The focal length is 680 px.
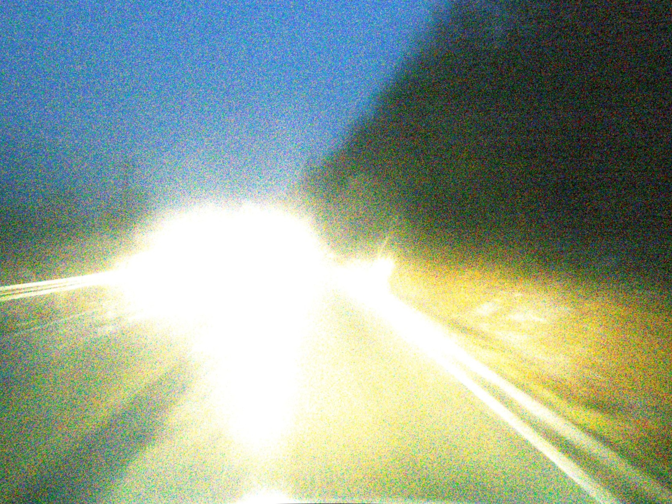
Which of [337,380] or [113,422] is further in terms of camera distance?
[337,380]

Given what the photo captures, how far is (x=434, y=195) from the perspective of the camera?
36311 mm

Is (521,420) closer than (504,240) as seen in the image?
Yes

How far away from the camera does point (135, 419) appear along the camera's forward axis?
5.79 metres

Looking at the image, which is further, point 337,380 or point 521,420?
point 337,380

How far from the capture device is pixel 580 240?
15456mm

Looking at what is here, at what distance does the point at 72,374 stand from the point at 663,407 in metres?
6.44

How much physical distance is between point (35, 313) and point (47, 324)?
4.29ft

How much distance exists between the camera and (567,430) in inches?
232

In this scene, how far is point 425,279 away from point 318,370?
1463 cm

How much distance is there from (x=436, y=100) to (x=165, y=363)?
20.0 metres

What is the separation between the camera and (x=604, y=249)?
13.4 metres

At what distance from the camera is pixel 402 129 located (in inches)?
1532

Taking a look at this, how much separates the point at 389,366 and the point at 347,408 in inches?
93.2

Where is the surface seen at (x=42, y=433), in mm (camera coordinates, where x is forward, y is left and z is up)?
(5721, 2483, -1462)

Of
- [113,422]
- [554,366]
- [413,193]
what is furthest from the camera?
[413,193]

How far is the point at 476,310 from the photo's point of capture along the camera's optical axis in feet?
48.7

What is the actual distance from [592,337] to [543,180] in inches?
575

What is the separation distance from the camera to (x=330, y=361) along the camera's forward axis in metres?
9.20

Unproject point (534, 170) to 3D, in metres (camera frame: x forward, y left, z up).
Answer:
(22.67, -6.60, 2.59)

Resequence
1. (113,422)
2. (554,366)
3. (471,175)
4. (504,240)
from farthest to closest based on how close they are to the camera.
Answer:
(471,175) > (504,240) > (554,366) > (113,422)

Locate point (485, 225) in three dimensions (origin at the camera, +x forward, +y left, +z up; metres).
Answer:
(26.69, -5.86, 0.99)

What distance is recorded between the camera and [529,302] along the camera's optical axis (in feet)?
42.8
